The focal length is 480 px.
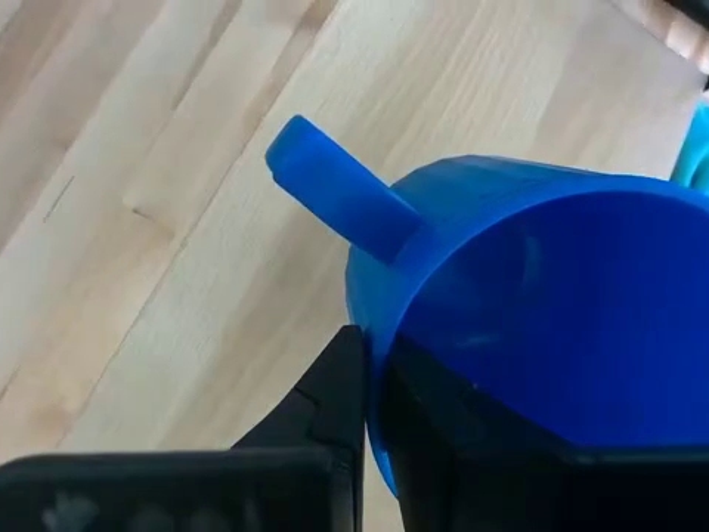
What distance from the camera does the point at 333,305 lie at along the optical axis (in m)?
0.208

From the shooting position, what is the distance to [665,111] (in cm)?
27.1

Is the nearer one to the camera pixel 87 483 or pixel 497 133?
pixel 87 483

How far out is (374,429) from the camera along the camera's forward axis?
93 millimetres

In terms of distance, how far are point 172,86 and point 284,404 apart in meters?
0.335

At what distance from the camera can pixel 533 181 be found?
3.72 inches

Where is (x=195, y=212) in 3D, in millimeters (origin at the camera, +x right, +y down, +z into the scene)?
(-113, -38, 338)

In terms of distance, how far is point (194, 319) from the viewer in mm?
192

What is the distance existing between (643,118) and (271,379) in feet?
0.785

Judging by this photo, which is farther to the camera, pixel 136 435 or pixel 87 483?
pixel 136 435

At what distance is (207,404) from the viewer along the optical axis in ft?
0.625

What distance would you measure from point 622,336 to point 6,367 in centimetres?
34.0

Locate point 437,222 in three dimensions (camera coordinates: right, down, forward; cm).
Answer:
(1.7, -0.9, 10.0)

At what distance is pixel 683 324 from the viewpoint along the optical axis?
121 mm

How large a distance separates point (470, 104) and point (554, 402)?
0.153m

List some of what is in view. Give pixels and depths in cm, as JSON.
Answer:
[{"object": "dark-blue mug", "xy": [573, 319], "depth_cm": 14.9}]

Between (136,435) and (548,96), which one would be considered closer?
(136,435)

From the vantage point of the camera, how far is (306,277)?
0.206 metres
